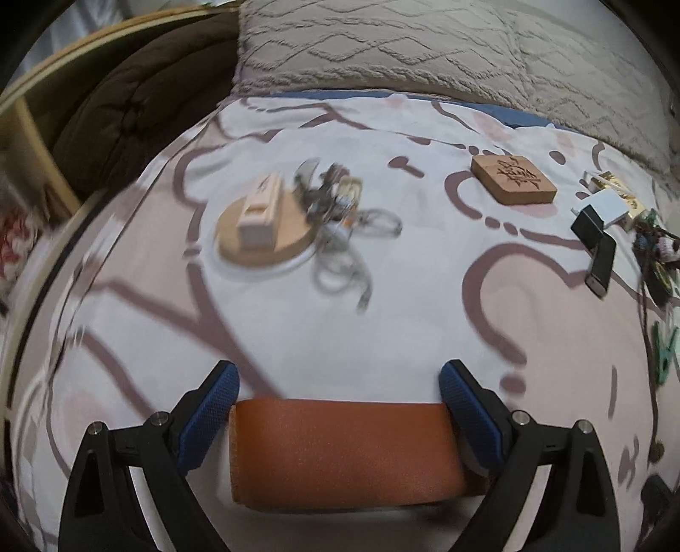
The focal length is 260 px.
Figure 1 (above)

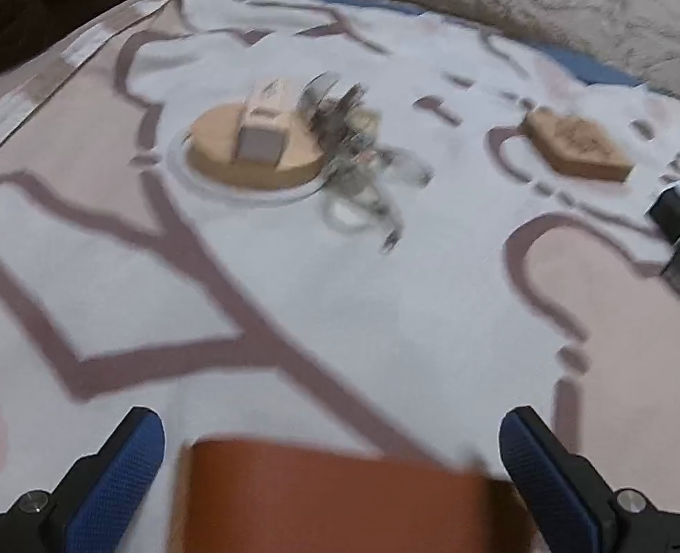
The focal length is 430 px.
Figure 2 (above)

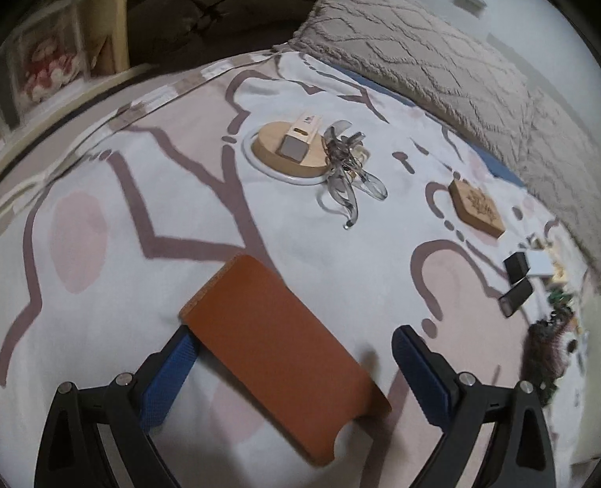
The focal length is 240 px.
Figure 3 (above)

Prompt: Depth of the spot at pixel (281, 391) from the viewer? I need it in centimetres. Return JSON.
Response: {"result_cm": 8.7}

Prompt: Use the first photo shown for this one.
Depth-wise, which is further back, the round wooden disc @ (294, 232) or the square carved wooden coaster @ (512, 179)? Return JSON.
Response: {"result": "square carved wooden coaster"}

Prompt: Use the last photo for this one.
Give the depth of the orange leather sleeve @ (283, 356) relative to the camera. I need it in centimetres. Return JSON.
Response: {"result_cm": 9.6}

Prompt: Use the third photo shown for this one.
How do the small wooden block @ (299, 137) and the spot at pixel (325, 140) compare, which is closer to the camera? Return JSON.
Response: {"result": "small wooden block @ (299, 137)"}

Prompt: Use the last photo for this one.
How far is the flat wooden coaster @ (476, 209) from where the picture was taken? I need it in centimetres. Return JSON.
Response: {"result_cm": 22.2}

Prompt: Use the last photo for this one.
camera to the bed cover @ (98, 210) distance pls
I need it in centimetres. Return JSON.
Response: {"result_cm": 11.0}

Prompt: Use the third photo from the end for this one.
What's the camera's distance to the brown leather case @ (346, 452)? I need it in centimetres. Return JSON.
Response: {"result_cm": 8.0}

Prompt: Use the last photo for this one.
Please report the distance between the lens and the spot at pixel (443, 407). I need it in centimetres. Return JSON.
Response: {"result_cm": 5.5}

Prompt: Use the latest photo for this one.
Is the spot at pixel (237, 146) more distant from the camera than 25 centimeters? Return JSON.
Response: {"result": false}

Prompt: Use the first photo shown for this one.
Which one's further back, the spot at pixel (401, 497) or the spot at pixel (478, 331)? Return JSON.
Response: {"result": "spot at pixel (478, 331)"}

